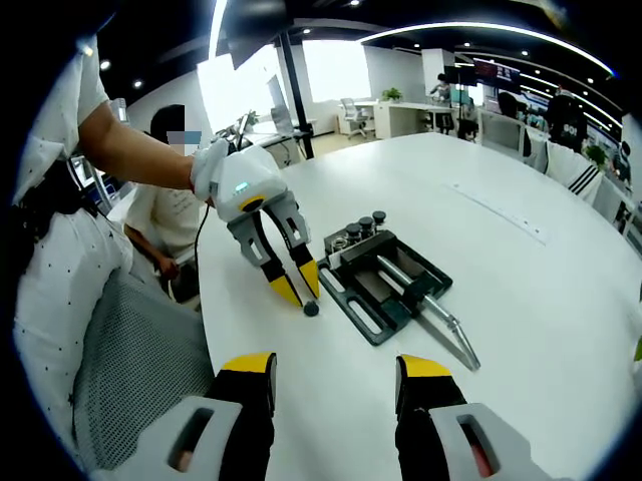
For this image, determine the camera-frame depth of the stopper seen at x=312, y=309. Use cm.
Seen from the camera, the stopper seen at x=312, y=309 lies at a depth of 25.3 cm.
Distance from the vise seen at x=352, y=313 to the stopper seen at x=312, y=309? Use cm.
Straight-line distance, the stopper seen at x=312, y=309 to the vise seen at x=352, y=313: 4.9 cm.
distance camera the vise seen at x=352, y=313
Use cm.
Measured from the camera, the vise seen at x=352, y=313 is 24.5 cm away.
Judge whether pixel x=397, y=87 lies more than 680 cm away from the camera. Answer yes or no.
no
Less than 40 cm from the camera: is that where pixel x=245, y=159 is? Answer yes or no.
yes
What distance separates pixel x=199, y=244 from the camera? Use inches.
Seen from the camera, pixel x=199, y=244 lies at a depth of 16.8 in.
